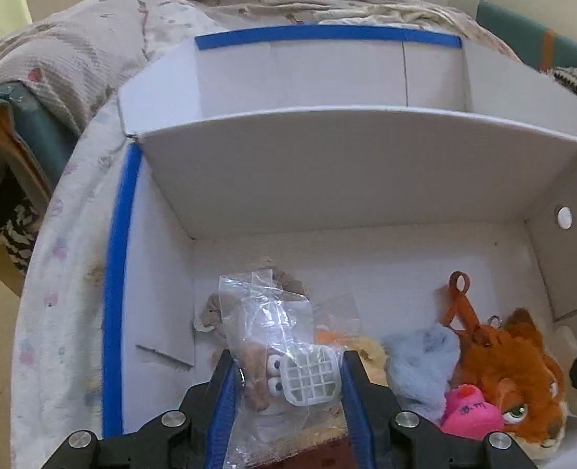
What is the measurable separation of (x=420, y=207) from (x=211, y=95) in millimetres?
266

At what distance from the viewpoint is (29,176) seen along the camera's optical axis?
0.341m

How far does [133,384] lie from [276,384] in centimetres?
7.3

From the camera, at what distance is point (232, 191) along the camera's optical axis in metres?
0.214

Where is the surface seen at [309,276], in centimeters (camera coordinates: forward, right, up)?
(24.9, 1.6, -3.3)

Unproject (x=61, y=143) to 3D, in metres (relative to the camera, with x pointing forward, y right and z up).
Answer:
(0.380, -0.338, 0.149)

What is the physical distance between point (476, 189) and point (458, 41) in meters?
0.260

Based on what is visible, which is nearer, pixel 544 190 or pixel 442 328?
pixel 442 328

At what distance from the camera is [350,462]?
14.0 centimetres

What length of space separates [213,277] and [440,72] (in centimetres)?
37.2

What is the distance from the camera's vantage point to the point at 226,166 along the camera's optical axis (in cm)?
19.3

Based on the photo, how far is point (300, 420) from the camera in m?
0.100

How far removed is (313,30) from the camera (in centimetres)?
33.2

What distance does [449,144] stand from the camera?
18.5 cm

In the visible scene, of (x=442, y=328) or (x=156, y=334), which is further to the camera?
(x=442, y=328)

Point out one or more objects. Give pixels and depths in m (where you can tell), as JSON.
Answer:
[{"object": "clear plastic bag", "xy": [273, 337]}, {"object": "orange fox plush", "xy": [517, 373], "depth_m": 0.165}, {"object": "light-blue fluffy toy", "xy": [423, 363], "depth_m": 0.167}, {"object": "white cardboard box", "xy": [361, 181], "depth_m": 0.216}, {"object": "pink toy", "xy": [470, 409], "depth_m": 0.145}]

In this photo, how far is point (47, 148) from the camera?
350 mm

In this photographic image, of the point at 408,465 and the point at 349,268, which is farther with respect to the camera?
the point at 349,268
